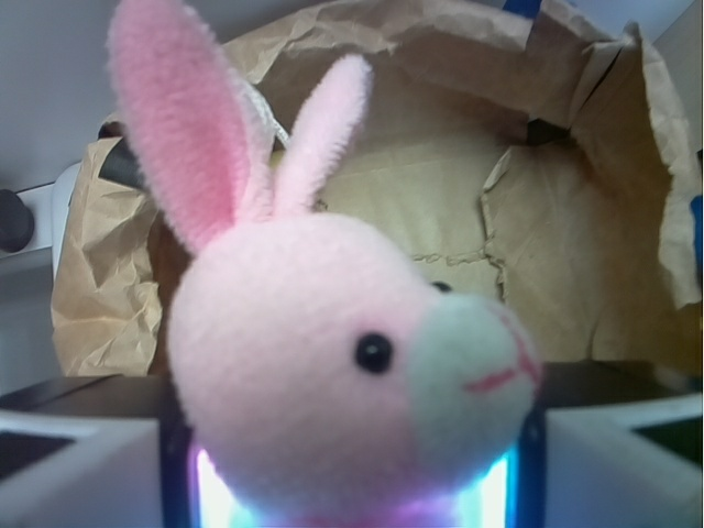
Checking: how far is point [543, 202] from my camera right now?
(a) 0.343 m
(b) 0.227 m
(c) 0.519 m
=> (b)
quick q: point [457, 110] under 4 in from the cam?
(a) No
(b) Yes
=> (a)
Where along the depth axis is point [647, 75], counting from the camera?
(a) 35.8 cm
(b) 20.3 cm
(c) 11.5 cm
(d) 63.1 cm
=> (c)
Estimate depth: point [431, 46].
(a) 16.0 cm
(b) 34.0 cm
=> (a)
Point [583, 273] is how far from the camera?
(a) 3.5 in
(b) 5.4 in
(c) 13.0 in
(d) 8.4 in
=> (d)
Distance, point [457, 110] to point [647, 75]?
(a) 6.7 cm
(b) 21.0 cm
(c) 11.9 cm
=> (c)
